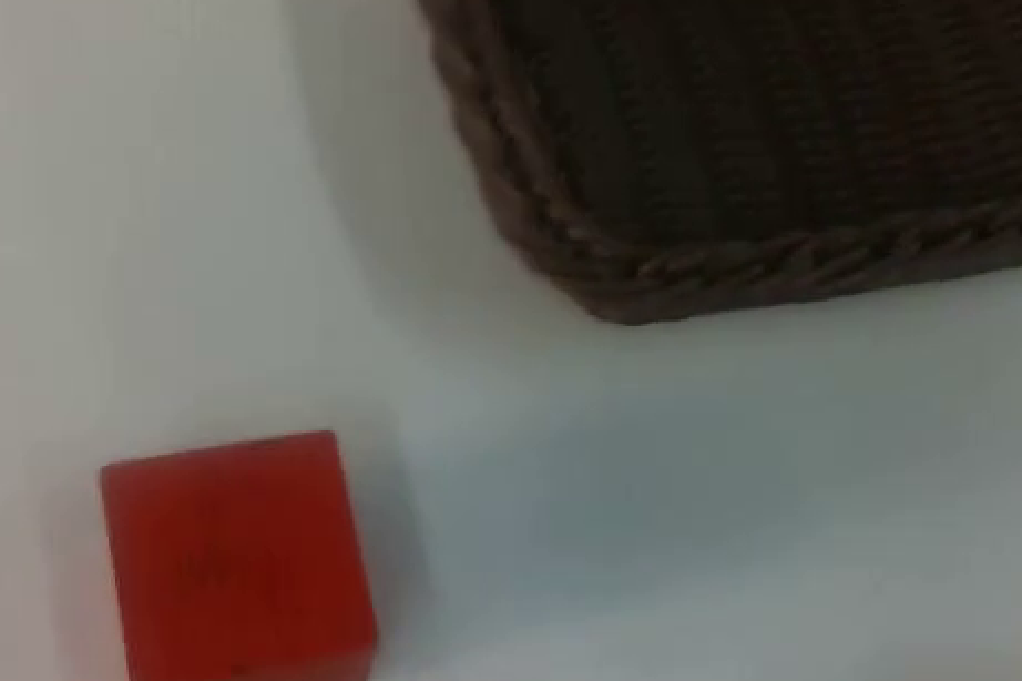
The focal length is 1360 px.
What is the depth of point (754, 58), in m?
0.40
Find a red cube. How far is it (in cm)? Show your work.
Pixel: (236, 575)
Endpoints: (117, 599), (364, 560)
Size in pixels = √((364 - 117)² + (599 - 560)²) = 250 px
Physical size ≈ 4.9 cm
Depth = focal length · physical size / size in pixels = 1360 · 4.9 / 250 = 26.7 cm
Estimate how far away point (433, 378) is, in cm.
35.9
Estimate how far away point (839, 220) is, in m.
0.39
